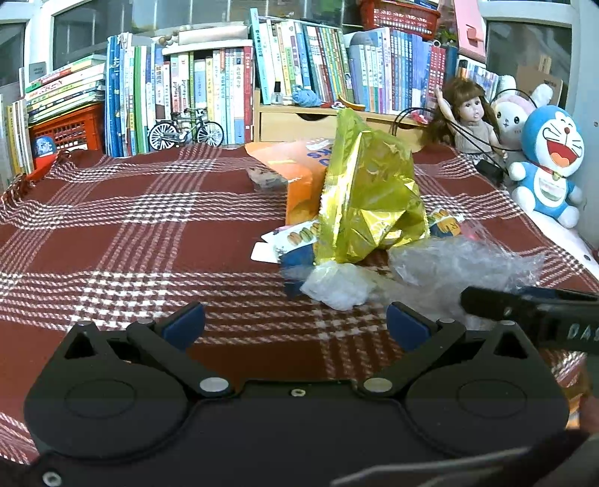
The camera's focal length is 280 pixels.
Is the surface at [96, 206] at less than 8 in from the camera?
No.
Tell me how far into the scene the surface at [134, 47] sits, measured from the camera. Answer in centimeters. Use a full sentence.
The camera sees the surface at [134, 47] at a depth of 41 cm.
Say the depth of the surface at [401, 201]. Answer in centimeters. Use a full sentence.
In this image, the depth of the surface at [401, 201] is roughly 25 cm.
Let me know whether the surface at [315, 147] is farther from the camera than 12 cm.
Yes.
